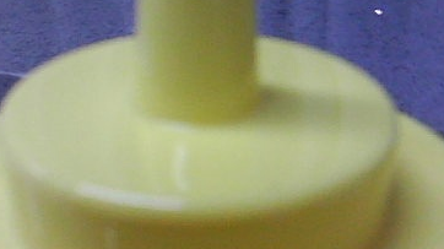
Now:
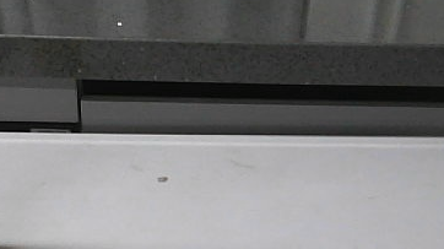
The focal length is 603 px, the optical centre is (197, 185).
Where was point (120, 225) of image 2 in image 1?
out of view
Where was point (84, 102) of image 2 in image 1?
out of view
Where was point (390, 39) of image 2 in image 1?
out of view
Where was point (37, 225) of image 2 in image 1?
out of view
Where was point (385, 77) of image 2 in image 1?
out of view
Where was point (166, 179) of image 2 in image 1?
out of view
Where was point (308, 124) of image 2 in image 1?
out of view
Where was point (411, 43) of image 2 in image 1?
out of view
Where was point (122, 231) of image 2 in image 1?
out of view
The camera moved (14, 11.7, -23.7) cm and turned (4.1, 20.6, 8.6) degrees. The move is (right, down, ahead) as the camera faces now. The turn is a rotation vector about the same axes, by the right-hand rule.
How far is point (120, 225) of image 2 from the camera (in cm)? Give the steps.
Match in image 1: out of view, so can't triangulate
Estimated depth ≈ 45.6 cm
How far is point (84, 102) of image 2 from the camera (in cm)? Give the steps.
Match in image 1: out of view, so can't triangulate
Estimated depth ≈ 59.4 cm
